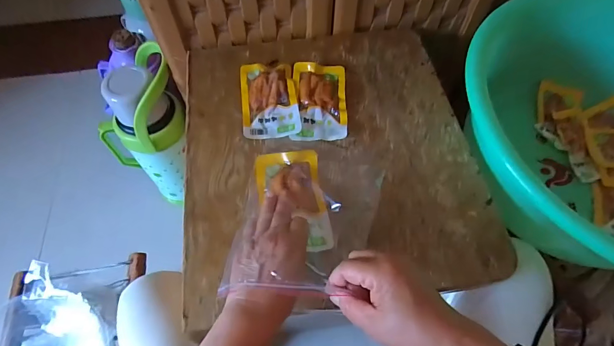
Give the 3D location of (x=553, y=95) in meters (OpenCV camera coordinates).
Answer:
(0.473, -0.148, 0.667)

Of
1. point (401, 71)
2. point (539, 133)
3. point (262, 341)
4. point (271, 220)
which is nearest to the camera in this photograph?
point (262, 341)

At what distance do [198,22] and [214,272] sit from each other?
39.2cm

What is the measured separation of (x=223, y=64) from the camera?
566mm

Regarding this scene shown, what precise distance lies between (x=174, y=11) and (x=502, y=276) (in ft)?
1.898

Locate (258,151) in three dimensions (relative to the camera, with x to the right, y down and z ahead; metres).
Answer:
(-0.068, -0.029, 0.485)

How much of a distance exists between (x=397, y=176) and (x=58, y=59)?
179.2 centimetres

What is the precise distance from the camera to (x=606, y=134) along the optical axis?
24.53 inches

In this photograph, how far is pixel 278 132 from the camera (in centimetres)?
49.7

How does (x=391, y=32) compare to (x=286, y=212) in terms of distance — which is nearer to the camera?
(x=286, y=212)

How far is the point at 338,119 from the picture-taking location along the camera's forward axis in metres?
0.509

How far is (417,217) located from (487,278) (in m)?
0.103

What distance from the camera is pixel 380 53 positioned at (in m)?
0.583

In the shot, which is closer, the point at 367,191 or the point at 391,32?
the point at 367,191

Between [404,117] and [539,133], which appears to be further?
[539,133]

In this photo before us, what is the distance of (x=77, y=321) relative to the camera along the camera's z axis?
60.2 centimetres

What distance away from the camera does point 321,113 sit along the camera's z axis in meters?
0.512

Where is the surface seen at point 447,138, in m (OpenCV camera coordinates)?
(0.202, -0.050, 0.500)

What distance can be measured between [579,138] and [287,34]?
55.0cm

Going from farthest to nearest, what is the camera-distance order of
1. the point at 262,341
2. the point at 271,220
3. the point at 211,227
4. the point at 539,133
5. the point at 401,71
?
the point at 539,133 > the point at 401,71 > the point at 211,227 > the point at 271,220 > the point at 262,341

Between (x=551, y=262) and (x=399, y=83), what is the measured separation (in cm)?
37.6

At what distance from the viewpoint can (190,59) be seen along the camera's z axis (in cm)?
57.5

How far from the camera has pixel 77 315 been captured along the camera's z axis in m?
0.602
